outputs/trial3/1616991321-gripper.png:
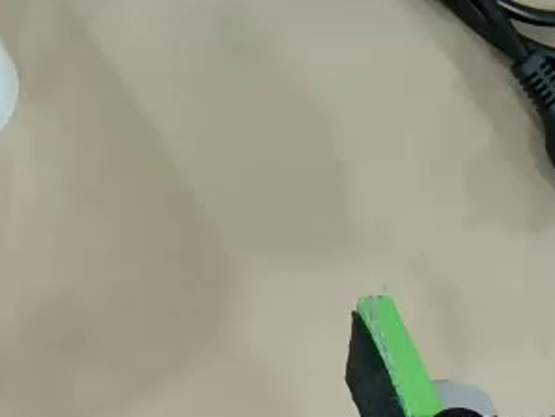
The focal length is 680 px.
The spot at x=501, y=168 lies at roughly 25 centimetres from the camera.
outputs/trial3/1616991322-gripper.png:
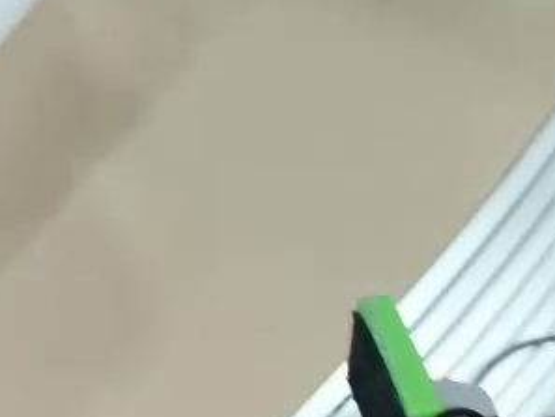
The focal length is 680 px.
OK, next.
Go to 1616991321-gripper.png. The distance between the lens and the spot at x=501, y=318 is 25 centimetres.
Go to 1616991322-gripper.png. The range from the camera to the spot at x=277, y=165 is 47 centimetres.
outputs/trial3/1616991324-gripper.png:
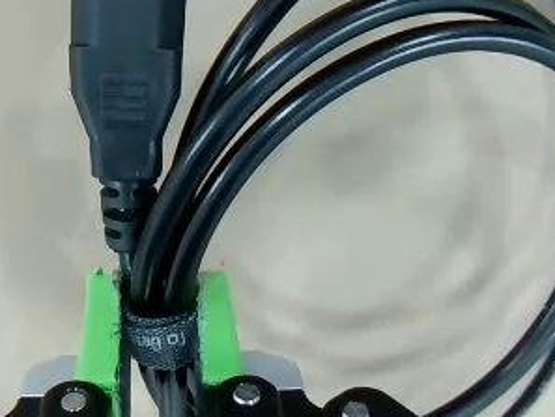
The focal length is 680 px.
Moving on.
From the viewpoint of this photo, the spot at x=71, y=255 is 20 centimetres away.
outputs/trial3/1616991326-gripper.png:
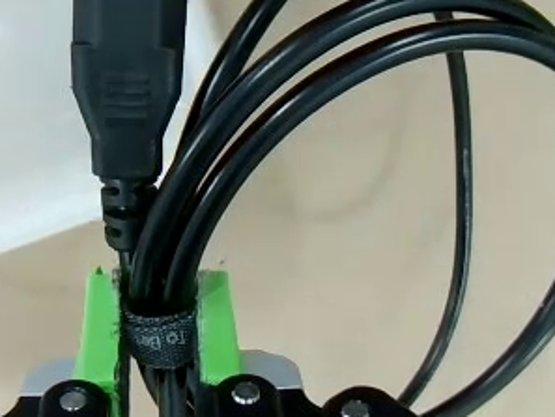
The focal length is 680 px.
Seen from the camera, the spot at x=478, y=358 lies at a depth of 38 centimetres.
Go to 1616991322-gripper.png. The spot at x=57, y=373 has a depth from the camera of 45 centimetres.
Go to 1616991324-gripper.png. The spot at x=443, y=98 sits 19 centimetres from the camera.
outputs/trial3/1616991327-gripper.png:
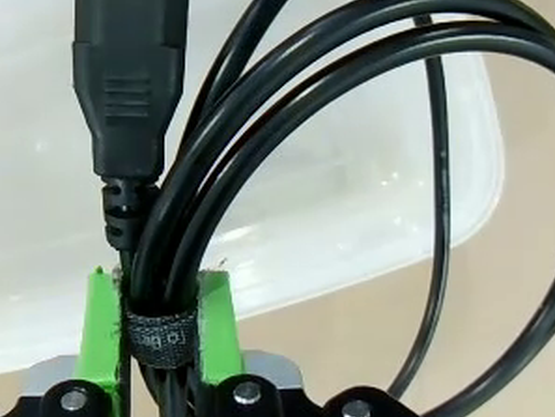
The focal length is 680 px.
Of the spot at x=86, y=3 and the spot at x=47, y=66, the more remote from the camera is the spot at x=47, y=66.
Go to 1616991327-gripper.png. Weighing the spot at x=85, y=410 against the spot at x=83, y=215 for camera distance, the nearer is the spot at x=85, y=410.
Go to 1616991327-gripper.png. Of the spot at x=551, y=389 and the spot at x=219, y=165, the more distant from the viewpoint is the spot at x=551, y=389.
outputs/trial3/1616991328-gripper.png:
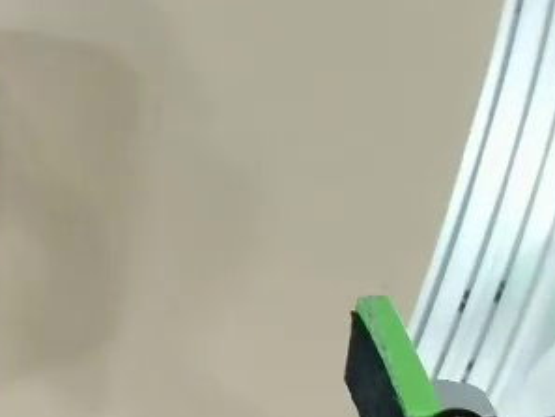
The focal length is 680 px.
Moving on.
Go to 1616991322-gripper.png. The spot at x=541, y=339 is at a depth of 65 centimetres.
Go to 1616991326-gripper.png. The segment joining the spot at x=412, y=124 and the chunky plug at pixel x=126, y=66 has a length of 26 centimetres.
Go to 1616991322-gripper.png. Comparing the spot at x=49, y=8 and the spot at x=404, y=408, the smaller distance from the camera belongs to the spot at x=404, y=408.
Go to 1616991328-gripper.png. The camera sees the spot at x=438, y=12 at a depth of 42 centimetres.
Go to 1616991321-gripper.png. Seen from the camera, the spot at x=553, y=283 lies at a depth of 25 centimetres.
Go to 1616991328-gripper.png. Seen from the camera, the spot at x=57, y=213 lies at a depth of 47 centimetres.
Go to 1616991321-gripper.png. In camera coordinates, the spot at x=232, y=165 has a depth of 24 centimetres.
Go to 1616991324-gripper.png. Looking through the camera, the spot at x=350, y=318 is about 22 centimetres away.
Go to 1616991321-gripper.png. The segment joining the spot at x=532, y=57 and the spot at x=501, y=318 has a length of 10 centimetres.
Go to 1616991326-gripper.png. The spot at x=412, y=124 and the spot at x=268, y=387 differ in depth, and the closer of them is the spot at x=268, y=387.
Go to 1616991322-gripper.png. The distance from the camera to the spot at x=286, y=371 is 47 centimetres.
